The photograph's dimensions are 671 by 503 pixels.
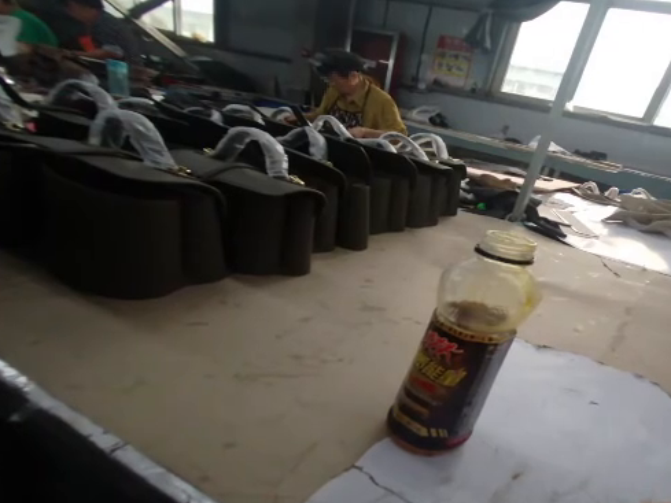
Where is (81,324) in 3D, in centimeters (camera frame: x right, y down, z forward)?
(-22.1, 9.3, 49.9)

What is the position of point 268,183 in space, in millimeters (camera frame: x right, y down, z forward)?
(-73, -109, 603)

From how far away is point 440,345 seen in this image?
285 mm

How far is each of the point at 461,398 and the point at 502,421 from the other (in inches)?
3.96

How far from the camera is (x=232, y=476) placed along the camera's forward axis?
11.83 inches

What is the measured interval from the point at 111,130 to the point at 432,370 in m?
0.528

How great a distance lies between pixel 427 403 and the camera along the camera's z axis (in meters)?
0.301

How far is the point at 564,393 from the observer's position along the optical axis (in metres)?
0.386

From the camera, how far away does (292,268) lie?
65.0cm

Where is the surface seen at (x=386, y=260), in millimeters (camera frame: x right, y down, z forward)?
(82, 20, 728)

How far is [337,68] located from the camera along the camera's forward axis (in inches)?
90.44

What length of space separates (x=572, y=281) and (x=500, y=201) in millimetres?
459

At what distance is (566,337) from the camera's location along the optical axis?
51.4 centimetres

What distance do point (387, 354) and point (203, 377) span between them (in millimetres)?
162

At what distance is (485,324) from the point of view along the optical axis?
0.862 ft

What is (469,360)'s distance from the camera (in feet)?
0.904
